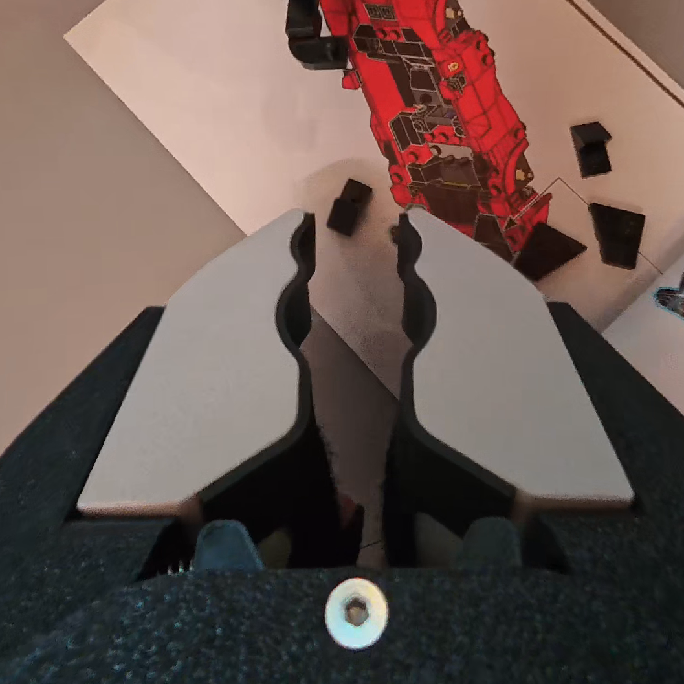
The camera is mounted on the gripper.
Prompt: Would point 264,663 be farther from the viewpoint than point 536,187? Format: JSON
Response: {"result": false}

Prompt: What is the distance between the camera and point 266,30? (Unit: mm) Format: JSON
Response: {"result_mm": 152}

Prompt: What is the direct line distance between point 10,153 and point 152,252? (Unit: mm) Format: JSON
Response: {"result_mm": 58}

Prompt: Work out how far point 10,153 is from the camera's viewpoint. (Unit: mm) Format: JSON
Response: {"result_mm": 161}

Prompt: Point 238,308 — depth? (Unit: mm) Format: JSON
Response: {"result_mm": 95}

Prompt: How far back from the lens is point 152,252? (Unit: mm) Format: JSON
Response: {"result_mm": 160}

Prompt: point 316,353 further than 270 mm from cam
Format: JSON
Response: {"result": false}

